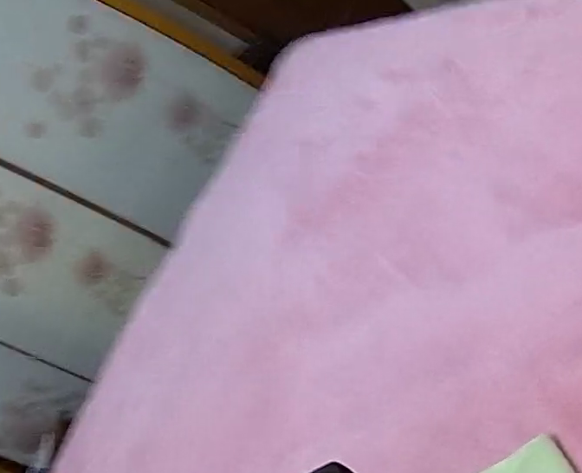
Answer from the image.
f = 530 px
Q: What distance separates the surface at [81, 387] from the camera (cm)?
A: Somewhere near 210.5 cm.
Q: depth check: the surface at [287, 25] vs the surface at [122, 440], which is farther
A: The surface at [287, 25].
Q: Not the pixel distance, the real one: how far is the surface at [81, 387] from the surface at [122, 440] (cm)?
A: Looks like 133.4 cm.
